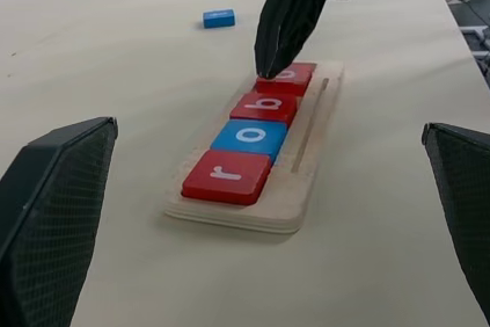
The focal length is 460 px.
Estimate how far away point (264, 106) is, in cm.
26.2
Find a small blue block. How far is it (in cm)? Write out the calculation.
Location: (213, 19)
Endpoints: (202, 20), (234, 17)
Size in pixels = sqrt((234 - 202)^2 + (20 - 17)^2) = 32 px
True size ≈ 3.2 cm
Distance = focal length * true size / size in pixels = 460 * 3.2 / 32 = 46.0 cm
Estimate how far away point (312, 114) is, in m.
0.26
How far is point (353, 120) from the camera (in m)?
0.27
